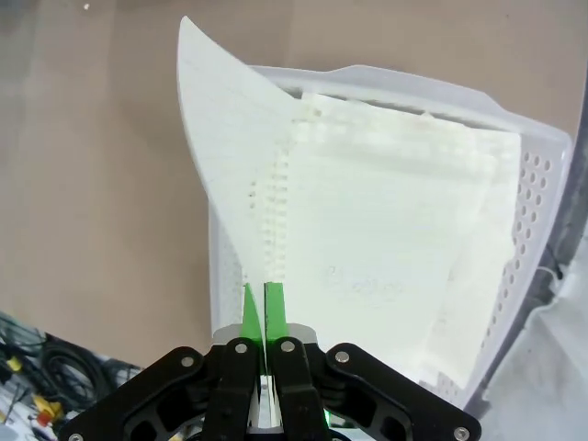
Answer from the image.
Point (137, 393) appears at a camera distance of eight centimetres.
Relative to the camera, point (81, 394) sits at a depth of sixty-one centimetres.
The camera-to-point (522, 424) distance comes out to one hundred four centimetres.
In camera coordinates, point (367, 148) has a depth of twenty-one centimetres.
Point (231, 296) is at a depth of twenty-two centimetres.
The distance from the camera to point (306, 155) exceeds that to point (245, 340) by eleven centimetres.
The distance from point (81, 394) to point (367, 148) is eighty-one centimetres.
